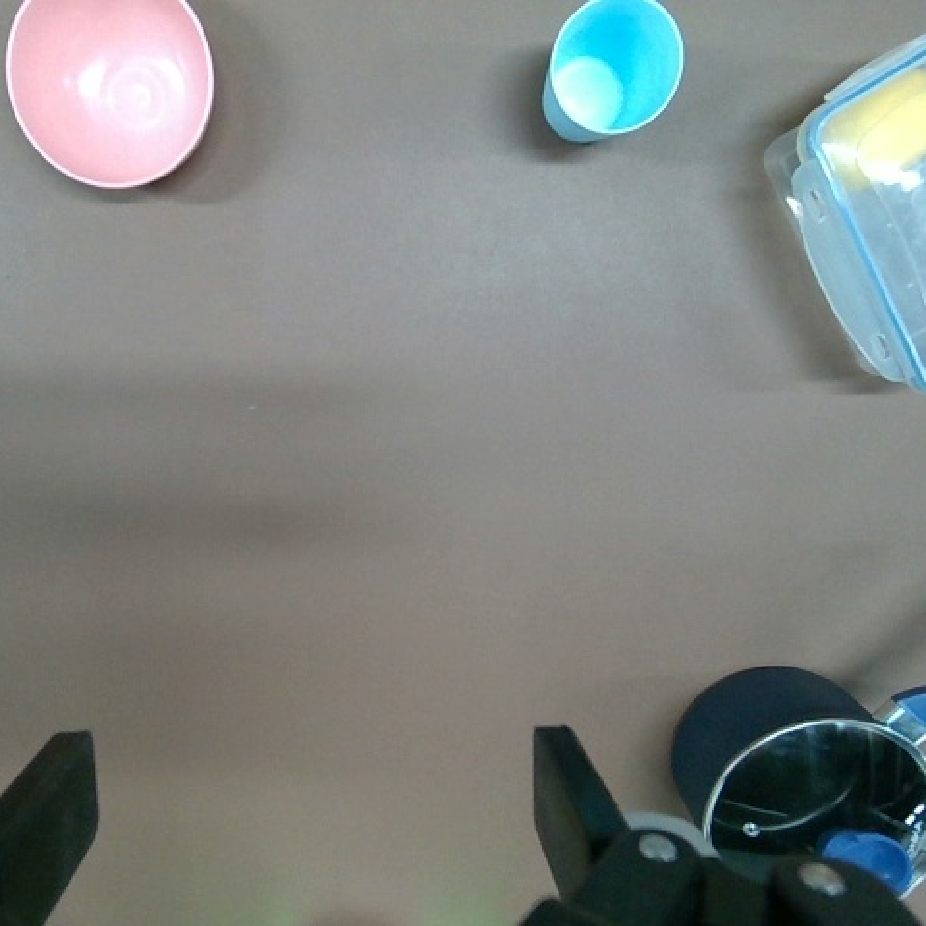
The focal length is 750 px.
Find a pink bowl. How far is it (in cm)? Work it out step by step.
Pixel: (112, 89)
Opposite edges: (8, 94), (213, 94)
Span in pixels = 213 − 8 = 205 px
Real span ≈ 13.4 cm
Depth = focal length × real span / span in pixels = 750 × 13.4 / 205 = 49.0 cm
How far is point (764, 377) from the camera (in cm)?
54.7
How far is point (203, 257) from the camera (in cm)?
54.7
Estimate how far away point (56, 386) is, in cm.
57.4
